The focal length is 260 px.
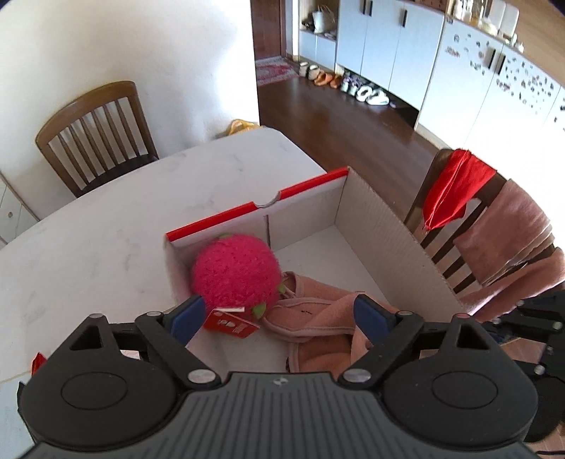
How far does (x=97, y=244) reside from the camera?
35.2cm

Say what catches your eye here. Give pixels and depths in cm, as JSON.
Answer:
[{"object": "red cloth", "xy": [455, 191], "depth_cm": 46.1}, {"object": "cardboard box", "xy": [388, 226], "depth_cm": 25.2}, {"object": "white table", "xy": [88, 247], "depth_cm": 34.9}, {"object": "folded pink fleece garment", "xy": [318, 328], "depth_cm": 23.6}, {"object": "red tag", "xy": [230, 323], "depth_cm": 23.0}, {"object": "pink towel", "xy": [508, 240], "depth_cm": 38.6}]

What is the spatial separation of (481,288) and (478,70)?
4.687ft

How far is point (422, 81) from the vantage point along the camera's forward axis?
1434 mm

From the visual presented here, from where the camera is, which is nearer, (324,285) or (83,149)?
(324,285)

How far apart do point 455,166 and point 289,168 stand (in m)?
0.34

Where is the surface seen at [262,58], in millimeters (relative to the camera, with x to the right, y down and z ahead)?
(-208, -2023, 2530)

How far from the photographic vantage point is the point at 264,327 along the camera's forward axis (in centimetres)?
28.5

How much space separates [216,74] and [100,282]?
1.03 m

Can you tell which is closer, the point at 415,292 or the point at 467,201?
the point at 415,292

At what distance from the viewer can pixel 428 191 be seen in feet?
1.71

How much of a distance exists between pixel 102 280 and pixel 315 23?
9.309 ft

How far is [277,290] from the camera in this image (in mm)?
261

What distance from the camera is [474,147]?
1.34 m

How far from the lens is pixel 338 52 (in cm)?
197.0

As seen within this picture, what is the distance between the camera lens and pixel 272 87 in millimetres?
2143

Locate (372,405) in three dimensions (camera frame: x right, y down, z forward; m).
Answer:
(0.021, 0.038, 0.048)
